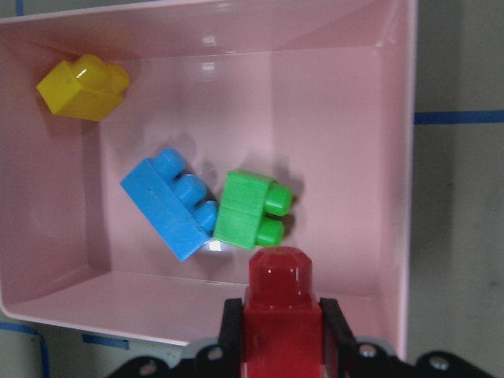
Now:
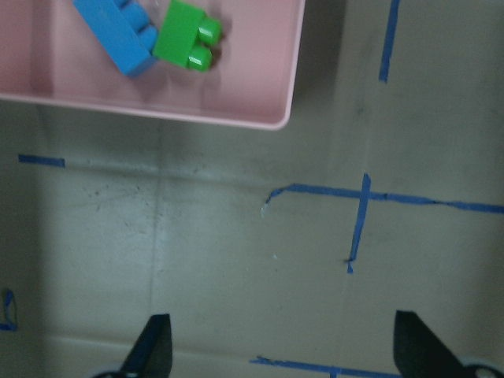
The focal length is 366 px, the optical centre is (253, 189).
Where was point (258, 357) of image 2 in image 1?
out of view
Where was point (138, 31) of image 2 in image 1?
[194, 209]
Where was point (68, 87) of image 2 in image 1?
[125, 263]
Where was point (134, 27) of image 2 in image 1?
[188, 206]
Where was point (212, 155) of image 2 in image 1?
hidden
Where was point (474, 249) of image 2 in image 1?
out of view
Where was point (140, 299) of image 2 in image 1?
out of view
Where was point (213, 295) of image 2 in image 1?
out of view
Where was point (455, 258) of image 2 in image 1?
out of view
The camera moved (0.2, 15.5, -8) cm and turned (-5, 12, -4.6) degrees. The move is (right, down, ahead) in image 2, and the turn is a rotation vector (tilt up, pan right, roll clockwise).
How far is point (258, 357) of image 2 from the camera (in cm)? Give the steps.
Match in image 1: out of view, so can't triangulate
Estimated depth ≈ 48.9 cm
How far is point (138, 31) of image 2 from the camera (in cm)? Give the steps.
Match in image 1: (194, 209)
Lens distortion: small
Without the rotation = (194, 209) rotated by (5, -12, 4.6) degrees = (111, 169)
Parallax in y = 169 − 31 = 138 px
Pixels from centre = 169 − 189 = -20 px
Depth = (focal length × move down − pixels from centre × move ahead) / parallax = (366 × 15.5 − (-20) × (-8)) / 138 = (5673 − 160) / 138 = 5513 / 138 = 39.9 cm
